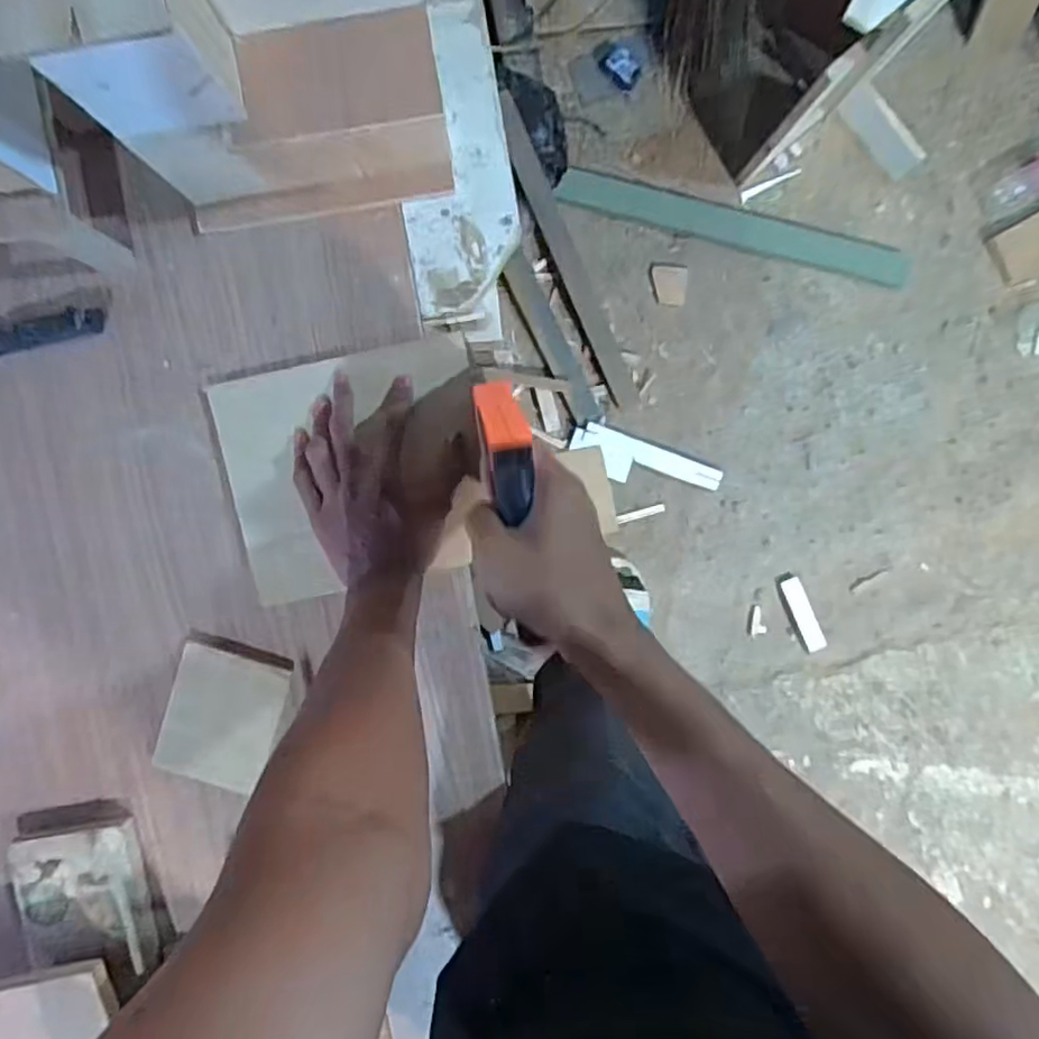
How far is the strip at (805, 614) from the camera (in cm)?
133.8
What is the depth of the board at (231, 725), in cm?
57.0
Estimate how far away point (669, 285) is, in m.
1.263
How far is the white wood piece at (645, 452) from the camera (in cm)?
131.5
